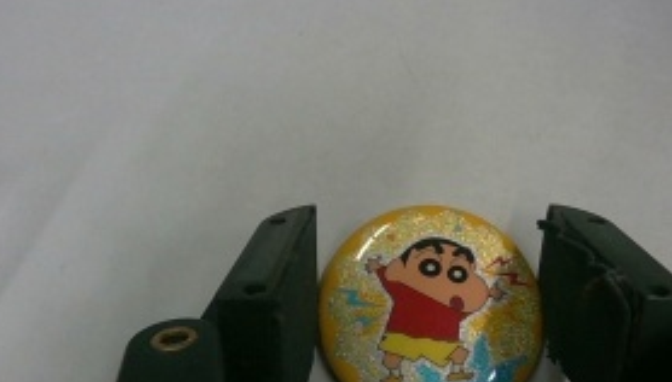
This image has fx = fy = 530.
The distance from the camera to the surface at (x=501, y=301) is 4 inches.
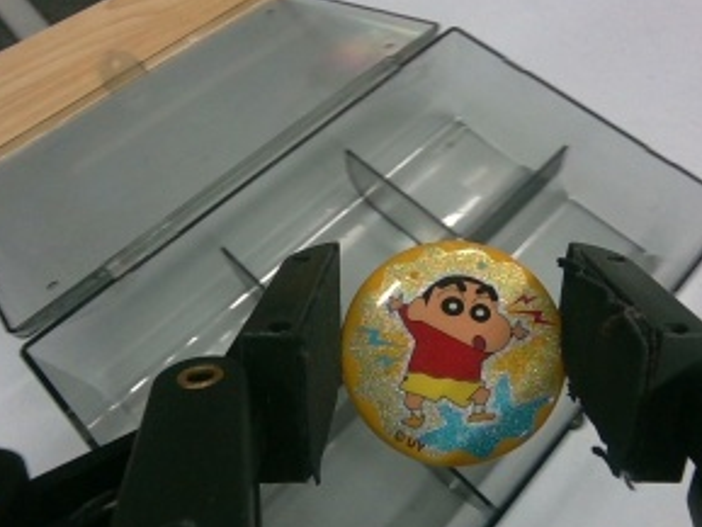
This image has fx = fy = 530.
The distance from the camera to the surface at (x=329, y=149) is 8 inches.
